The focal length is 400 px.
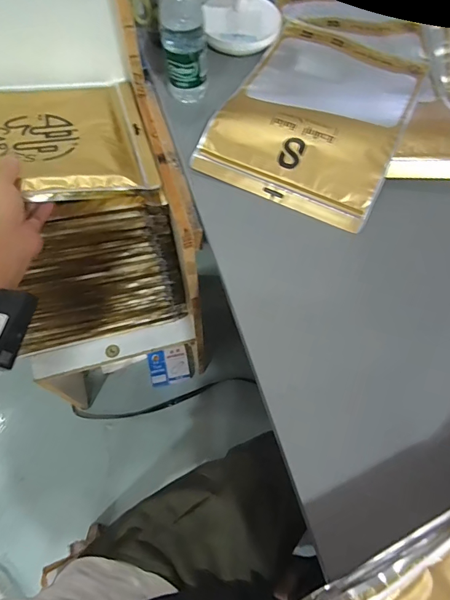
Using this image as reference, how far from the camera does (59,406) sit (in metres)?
1.089

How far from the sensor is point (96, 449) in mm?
1049

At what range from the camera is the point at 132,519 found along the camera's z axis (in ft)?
1.593

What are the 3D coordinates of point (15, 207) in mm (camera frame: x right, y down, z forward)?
(-222, -98, 421)

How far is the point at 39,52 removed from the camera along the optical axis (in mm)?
604

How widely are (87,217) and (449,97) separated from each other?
568 mm

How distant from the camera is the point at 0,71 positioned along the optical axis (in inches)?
23.59

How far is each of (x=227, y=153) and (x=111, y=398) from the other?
79.5 cm

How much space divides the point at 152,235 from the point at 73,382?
67.4cm

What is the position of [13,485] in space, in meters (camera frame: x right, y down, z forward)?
(-0.542, 0.474, 1.017)

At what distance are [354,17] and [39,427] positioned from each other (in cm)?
116.6

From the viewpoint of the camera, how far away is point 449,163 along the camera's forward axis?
1.692 ft

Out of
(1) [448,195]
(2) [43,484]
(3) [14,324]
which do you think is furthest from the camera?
(2) [43,484]

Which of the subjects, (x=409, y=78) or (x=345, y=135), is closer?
(x=345, y=135)

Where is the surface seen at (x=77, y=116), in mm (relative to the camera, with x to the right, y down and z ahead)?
(-214, -267, 579)

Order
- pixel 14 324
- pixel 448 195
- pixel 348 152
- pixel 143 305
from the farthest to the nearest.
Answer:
pixel 143 305, pixel 448 195, pixel 348 152, pixel 14 324

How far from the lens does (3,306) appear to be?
0.352m

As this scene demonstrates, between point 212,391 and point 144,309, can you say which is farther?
point 212,391

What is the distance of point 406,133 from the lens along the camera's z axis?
53.6cm

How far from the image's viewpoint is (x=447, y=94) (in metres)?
0.606

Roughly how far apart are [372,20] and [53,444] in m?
1.178

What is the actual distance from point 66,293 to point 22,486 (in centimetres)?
64.1
